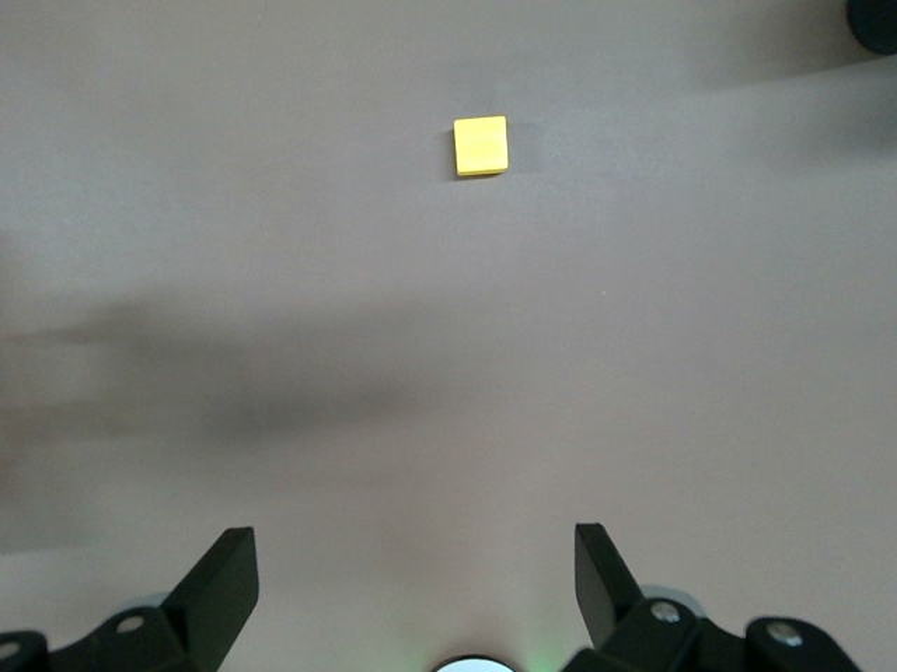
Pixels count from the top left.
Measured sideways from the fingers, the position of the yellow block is 0.04 m right.
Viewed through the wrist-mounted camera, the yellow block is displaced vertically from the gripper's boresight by 0.21 m up.
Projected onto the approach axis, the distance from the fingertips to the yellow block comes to 0.37 m.
